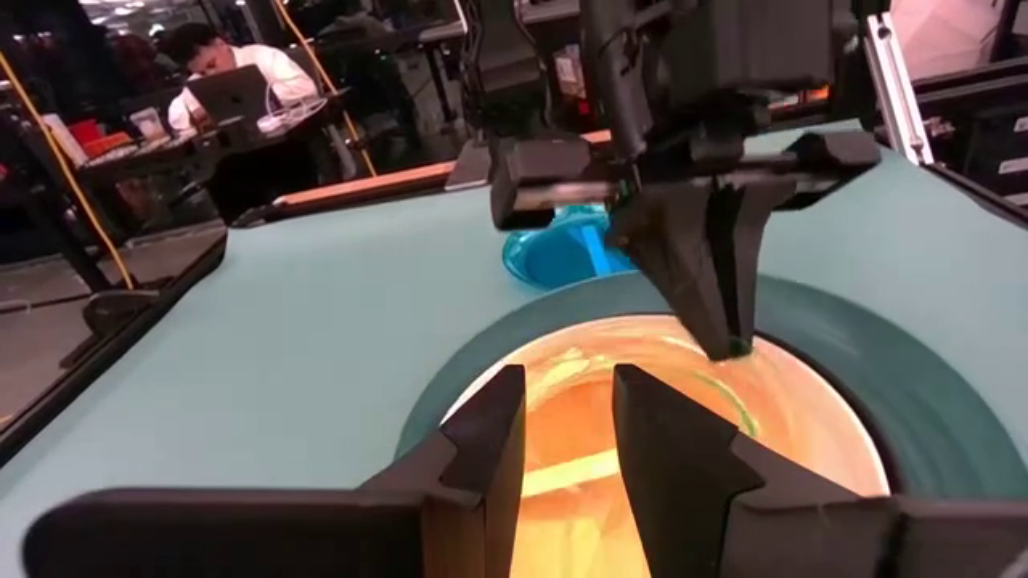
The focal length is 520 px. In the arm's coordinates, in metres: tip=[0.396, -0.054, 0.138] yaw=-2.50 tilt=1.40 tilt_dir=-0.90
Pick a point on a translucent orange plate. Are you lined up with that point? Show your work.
Translucent orange plate: at (562, 442)
Spot straight below the gripper: below the image
Error right in the image ≈ -0.012 m
Error up in the image ≈ 0.095 m
Image right, in the arm's axes = (cos(yaw), sin(yaw)) = (cos(-2.50), sin(-2.50)) = (-0.801, -0.598)
Image up, in the arm's axes = (-sin(yaw), cos(yaw)) = (0.598, -0.801)
Move = error right × image right + error up × image up = -0.012 × (-0.801, -0.598) + 0.095 × (0.598, -0.801) = (0.066, -0.069) m
Target = tip + move = (0.396, -0.054) + (0.066, -0.069) = (0.462, -0.123) m
Length of the move = √(0.066² + (-0.069)²) = 0.095 m
Lined up (within 0.02 m)? 0.095 ≥ 0.02, so no
